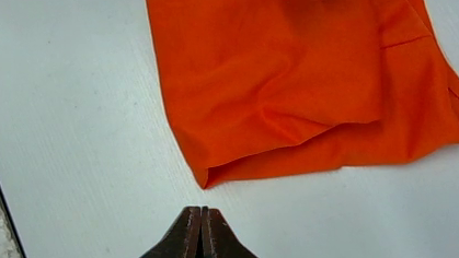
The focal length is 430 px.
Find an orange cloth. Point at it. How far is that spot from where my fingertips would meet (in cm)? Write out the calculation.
Where the fingertips would meet: at (200, 217), depth ~ 14.9 cm
Orange cloth: at (329, 75), depth ~ 33.5 cm
Forward = object depth - fingertip depth = 33.5 - 14.9 = 18.6 cm
Right of the fingertips ~ 10.0 cm
Down from the fingertips ~ -8.4 cm
Total distance = sqrt(forward**2 + right**2 + down**2) = sqrt(18.6**2 + 10.0**2 + (-8.4)**2) = 22.7 cm
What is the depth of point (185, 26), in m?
0.377
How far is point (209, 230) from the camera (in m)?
0.117
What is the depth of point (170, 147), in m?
0.409
